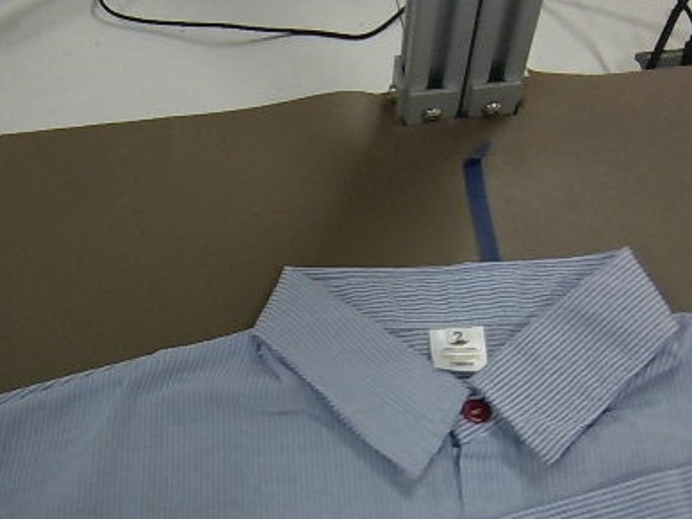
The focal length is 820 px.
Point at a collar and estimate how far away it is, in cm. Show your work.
Position in the image: (587, 321)
Opposite edges: (301, 374), (653, 355)
Span in pixels = √((653 - 301)² + (374 - 355)²) = 353 px
Actual span ≈ 15.8 cm
Distance = focal length × actual span / span in pixels = 820 × 15.8 / 353 = 36.7 cm
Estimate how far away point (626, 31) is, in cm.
63.1
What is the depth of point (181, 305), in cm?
40.8
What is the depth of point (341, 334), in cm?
38.9
